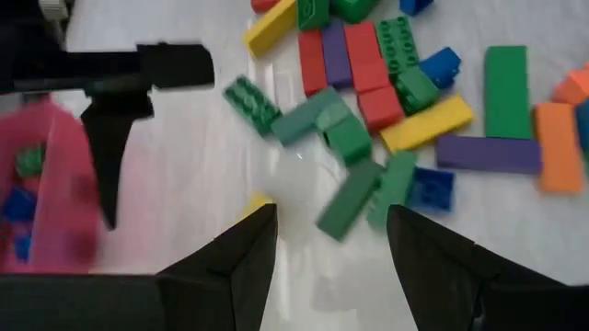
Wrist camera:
After mirroring the image left-to-right, would the short blue block at (440,65) sit to the left or right of the orange block at (561,176)? Return JSON.
Answer:
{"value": "right"}
Turn the picture upside down. Is the short blue block at (440,65) now to the right or left of the orange block at (561,176)? Return JSON.
Answer:
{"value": "right"}
